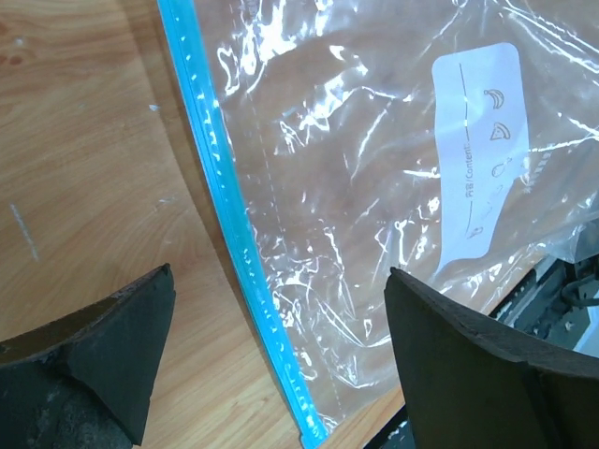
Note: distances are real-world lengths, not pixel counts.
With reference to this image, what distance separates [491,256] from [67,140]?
0.306 meters

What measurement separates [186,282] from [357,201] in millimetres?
111

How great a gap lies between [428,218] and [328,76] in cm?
11.9

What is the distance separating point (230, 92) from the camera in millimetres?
190

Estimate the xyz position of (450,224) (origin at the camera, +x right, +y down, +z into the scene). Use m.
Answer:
(0.107, 0.000, 0.293)

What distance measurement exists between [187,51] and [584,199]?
1.346ft

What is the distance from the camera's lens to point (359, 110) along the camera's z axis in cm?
23.8

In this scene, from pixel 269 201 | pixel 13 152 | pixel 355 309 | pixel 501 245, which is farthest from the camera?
pixel 501 245

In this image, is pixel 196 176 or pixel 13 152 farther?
pixel 196 176

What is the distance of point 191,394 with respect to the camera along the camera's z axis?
0.189 m

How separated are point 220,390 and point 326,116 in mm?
154

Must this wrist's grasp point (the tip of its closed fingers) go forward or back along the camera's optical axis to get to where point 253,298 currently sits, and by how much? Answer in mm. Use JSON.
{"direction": "forward", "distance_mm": 51}

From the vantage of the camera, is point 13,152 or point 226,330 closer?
point 13,152

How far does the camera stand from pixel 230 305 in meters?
0.198

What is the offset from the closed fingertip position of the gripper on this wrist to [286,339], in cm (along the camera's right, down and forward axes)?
(0.0, 4.2, 6.6)

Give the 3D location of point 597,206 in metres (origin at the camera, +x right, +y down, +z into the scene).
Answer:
(0.307, -0.019, 0.426)

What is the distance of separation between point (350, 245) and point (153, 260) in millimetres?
115

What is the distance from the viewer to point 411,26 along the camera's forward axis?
0.836ft

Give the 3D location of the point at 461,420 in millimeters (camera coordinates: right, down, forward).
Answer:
(35, 43, 88)

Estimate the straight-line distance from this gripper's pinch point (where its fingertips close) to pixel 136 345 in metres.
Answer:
0.057

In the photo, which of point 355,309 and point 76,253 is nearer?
point 76,253

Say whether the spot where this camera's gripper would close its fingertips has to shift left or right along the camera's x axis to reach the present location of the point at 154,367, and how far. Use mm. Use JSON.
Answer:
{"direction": "left", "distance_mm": 39}

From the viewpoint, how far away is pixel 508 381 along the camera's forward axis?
0.235 ft

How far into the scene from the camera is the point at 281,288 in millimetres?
215

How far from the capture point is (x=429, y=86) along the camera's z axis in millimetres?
269

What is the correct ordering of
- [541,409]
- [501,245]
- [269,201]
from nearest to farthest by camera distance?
[541,409], [269,201], [501,245]

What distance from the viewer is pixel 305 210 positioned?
0.724ft
